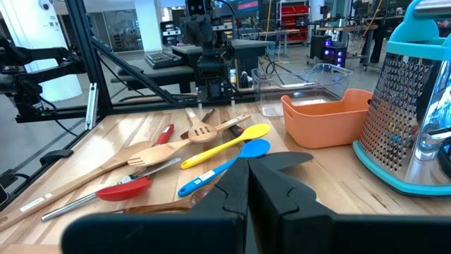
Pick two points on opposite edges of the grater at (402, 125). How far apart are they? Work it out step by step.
True size ≈ 24.5 cm
Endpoints: (402, 23), (402, 192)
Size in pixels = 192 − 23 = 169 px
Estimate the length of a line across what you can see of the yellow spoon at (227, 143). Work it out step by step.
True size ≈ 19.6 cm
Endpoints: (182, 163), (269, 125)
Size in pixels = √((269 − 182)² + (163 − 125)²) = 95 px
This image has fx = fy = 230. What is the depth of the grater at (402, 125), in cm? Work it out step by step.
Depth = focal length × true size / size in pixels = 230 × 24.5 / 169 = 33.3 cm
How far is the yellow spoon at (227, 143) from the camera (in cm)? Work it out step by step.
Depth = focal length × true size / size in pixels = 230 × 19.6 / 95 = 47.5 cm
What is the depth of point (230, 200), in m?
0.065
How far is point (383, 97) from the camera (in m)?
0.354
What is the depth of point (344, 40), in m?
4.616
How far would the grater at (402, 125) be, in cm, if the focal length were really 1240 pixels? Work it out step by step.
Depth = focal length × true size / size in pixels = 1240 × 24.5 / 169 = 179.8 cm
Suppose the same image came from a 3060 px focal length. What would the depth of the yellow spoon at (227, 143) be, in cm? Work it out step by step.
Depth = focal length × true size / size in pixels = 3060 × 19.6 / 95 = 631.3 cm
